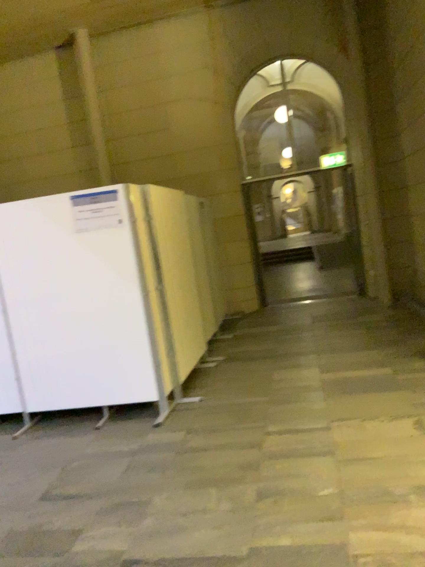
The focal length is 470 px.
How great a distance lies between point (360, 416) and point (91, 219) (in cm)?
253

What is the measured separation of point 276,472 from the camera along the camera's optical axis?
9.08ft

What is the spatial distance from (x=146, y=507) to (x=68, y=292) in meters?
1.93

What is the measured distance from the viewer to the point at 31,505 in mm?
2820

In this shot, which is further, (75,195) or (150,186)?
(150,186)

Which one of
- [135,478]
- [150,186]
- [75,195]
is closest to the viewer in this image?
[135,478]

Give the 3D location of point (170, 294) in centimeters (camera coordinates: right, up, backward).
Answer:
(-38, -16, -435)

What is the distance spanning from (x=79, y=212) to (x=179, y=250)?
3.93 feet

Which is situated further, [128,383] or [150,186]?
[150,186]

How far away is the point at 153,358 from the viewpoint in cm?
393

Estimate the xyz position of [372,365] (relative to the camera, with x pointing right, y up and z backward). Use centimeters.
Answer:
(146, -80, -431)

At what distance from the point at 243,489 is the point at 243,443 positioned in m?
0.56

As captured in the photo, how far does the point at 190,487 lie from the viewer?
276cm

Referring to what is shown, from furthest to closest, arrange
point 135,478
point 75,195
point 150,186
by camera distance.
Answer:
point 150,186, point 75,195, point 135,478

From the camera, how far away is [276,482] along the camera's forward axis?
8.70 ft

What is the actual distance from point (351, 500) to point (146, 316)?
2.12 m

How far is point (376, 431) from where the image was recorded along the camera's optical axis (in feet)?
10.0

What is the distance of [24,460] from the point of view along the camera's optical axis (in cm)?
343

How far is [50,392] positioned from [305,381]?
7.29ft

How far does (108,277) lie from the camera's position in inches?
152

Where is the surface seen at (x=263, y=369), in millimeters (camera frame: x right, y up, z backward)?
(514, -916, -4680)

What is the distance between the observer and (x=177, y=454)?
3191 millimetres
